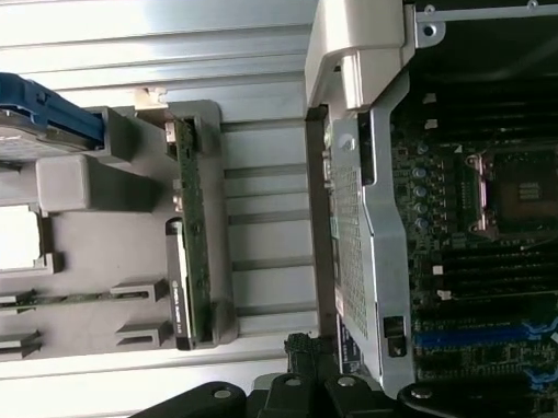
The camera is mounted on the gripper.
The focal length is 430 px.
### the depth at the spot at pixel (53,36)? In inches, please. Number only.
15

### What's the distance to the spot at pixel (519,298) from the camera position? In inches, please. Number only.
14

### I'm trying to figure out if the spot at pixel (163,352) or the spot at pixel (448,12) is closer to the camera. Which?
spot at pixel (448,12)

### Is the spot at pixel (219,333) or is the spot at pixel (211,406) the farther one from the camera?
spot at pixel (219,333)

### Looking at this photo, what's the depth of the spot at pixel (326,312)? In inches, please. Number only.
14

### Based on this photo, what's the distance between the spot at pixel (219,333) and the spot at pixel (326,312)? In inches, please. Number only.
3

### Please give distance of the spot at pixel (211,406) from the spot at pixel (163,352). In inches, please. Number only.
12

